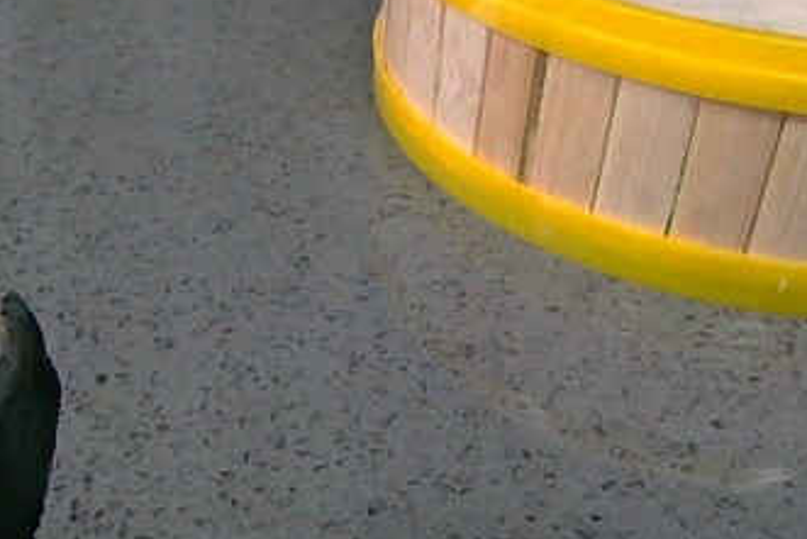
Query: Which direction, left or right, aligns the end effector with the steamer basket at x=739, y=167?
Result: right
Query: If the gripper moves 22 cm in the direction it points, is it still short of the steamer basket at x=739, y=167, or not? Write 1 for yes and 0 for no.
Result: 0
